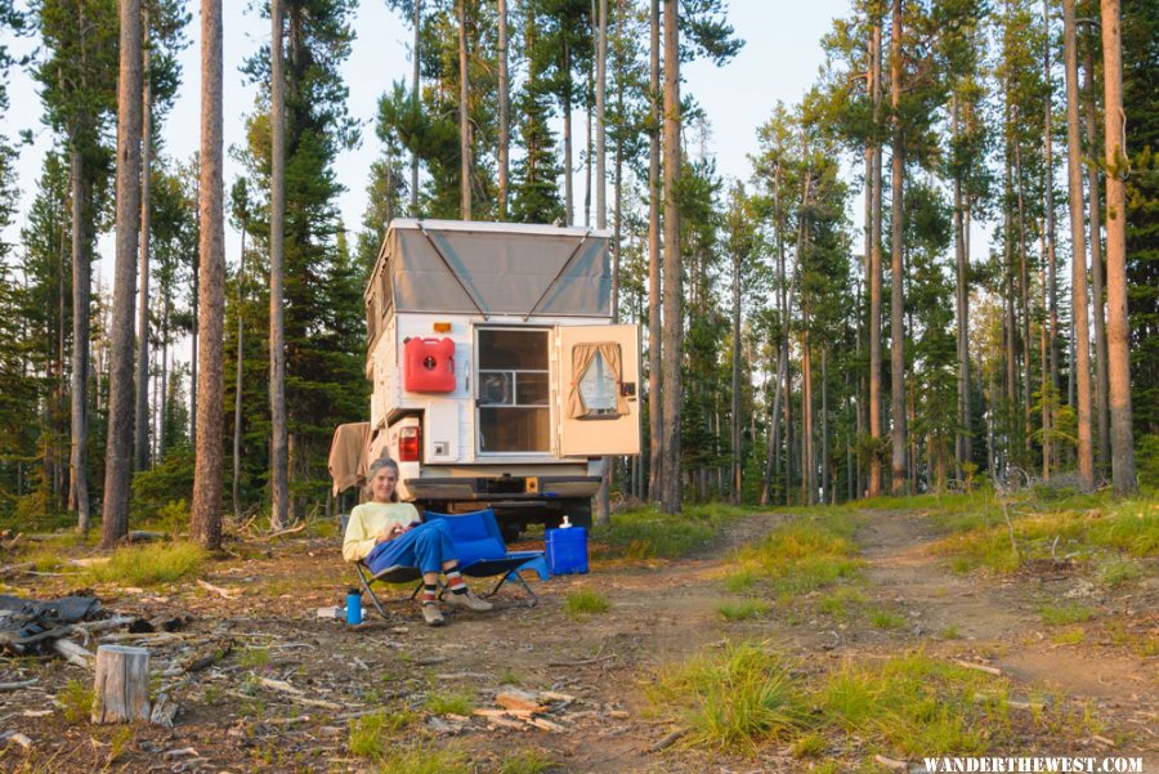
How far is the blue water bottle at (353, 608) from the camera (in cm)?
622.3
